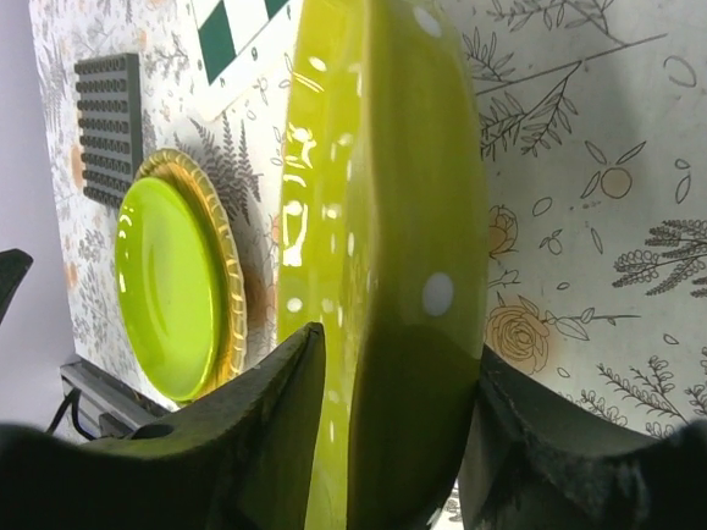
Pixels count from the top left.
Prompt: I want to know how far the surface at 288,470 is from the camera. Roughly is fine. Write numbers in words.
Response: one hundred millimetres

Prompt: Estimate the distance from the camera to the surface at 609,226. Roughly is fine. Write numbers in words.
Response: one hundred fifty-six millimetres

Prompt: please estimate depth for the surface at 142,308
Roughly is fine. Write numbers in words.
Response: four hundred eleven millimetres

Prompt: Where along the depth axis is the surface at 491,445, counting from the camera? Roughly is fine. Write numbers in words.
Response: seventy-nine millimetres

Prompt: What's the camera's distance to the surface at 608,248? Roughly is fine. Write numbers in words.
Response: one hundred fifty-seven millimetres

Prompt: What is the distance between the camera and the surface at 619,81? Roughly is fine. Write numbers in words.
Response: one hundred forty-nine millimetres

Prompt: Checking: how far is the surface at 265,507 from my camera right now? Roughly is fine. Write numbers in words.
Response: eighty-two millimetres

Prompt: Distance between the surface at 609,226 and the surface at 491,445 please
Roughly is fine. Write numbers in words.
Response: one hundred three millimetres

